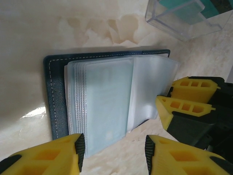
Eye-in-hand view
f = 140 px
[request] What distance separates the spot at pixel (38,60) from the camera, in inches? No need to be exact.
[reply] 4
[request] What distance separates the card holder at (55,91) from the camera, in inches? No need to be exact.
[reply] 4
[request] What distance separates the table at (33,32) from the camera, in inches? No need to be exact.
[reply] 4
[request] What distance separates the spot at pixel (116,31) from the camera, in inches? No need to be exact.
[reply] 5
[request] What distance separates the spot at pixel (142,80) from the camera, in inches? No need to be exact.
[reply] 6
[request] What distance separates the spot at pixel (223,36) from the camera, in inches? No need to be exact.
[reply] 14
